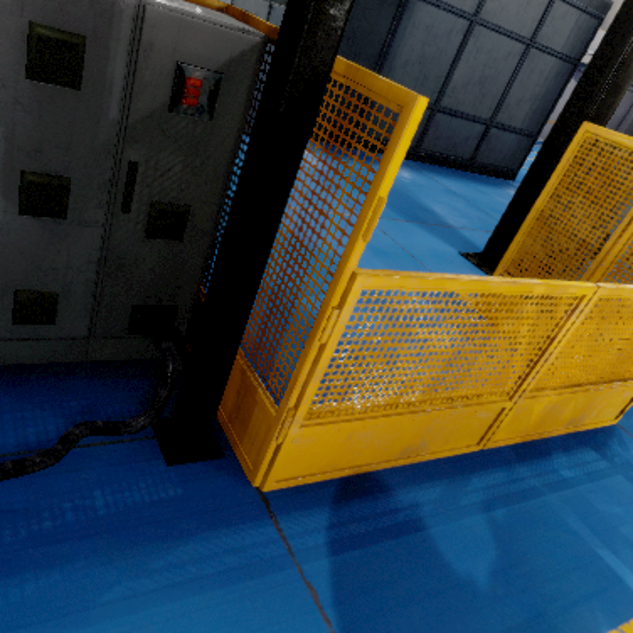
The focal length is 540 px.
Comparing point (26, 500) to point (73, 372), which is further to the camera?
point (73, 372)

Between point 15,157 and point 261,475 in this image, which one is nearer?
point 15,157

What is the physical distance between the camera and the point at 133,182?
295cm

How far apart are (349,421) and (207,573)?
3.71 feet

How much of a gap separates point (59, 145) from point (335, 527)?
2578 mm

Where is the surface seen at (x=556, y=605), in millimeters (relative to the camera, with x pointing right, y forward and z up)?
(1393, 3245, -1705)

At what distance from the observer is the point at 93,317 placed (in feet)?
11.0

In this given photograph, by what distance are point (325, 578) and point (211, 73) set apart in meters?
2.73

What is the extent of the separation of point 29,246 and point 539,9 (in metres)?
13.9

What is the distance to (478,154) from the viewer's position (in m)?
14.9

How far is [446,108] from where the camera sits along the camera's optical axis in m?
13.5

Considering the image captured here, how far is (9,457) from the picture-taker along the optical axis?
270 centimetres

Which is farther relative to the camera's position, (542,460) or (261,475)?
(542,460)

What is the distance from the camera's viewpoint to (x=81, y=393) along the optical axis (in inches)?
129

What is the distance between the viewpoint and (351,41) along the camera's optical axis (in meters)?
11.2

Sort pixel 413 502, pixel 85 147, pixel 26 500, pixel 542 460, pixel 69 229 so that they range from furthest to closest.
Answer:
pixel 542 460
pixel 413 502
pixel 69 229
pixel 85 147
pixel 26 500

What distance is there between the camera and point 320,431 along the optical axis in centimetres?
306

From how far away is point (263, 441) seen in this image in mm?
3086

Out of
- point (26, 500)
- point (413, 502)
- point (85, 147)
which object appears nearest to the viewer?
point (26, 500)

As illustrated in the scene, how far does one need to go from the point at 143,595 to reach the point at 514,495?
2.73 metres

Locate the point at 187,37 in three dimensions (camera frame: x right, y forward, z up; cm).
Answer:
(-66, 270, 139)

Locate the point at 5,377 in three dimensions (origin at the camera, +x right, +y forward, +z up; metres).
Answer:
(-1.93, 3.15, -0.38)

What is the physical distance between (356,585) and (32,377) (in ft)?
7.51
